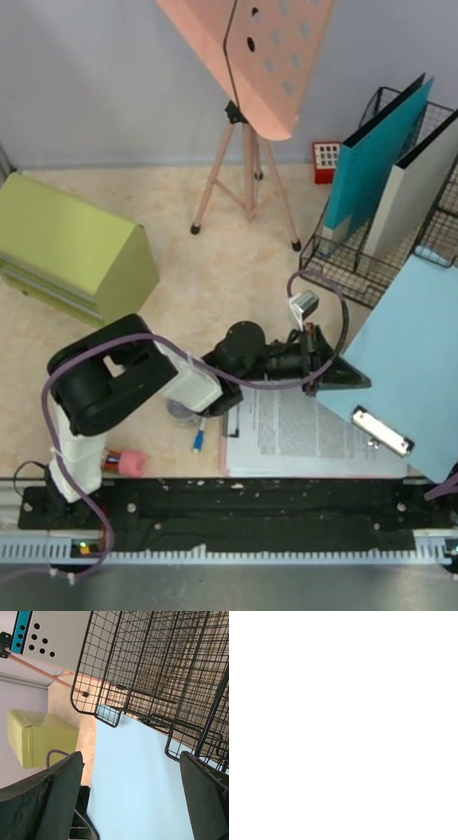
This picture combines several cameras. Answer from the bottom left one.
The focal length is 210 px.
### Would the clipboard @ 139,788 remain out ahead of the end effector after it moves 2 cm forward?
yes

